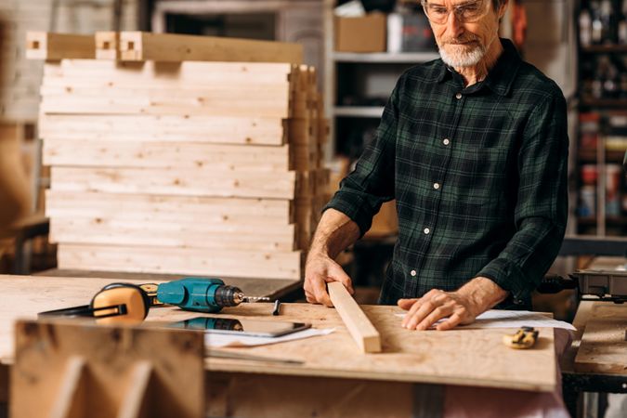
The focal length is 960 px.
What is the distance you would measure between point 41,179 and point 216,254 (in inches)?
173

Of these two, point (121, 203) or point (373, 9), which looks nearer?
point (121, 203)

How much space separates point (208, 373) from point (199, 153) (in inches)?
74.7

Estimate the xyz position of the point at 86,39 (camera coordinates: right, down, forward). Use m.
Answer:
(-1.00, -0.75, 4.25)

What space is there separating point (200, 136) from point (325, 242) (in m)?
1.13

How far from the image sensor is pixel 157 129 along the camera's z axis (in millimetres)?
3939

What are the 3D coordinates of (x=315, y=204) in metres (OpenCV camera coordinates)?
(0.01, -0.02, 4.12)

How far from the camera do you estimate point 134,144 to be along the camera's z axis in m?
3.97

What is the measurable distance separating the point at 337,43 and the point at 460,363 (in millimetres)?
6024

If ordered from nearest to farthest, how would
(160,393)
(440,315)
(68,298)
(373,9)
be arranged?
1. (160,393)
2. (440,315)
3. (68,298)
4. (373,9)

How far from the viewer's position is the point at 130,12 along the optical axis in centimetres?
849

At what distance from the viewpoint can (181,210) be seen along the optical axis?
3.97 m

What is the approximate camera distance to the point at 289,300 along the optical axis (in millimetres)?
3910

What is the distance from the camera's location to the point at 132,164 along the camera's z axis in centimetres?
397

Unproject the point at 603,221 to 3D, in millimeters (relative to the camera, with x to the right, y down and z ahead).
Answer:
(2473, 107, 8188)

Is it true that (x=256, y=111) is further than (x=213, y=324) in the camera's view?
Yes

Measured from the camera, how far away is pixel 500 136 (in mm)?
2895

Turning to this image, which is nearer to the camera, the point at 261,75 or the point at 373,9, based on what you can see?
the point at 261,75

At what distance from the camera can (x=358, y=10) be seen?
791cm

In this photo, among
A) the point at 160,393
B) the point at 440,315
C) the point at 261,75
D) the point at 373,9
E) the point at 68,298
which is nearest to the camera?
the point at 160,393

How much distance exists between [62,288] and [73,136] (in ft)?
4.05

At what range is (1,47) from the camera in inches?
55.1

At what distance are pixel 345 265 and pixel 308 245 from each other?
88 cm
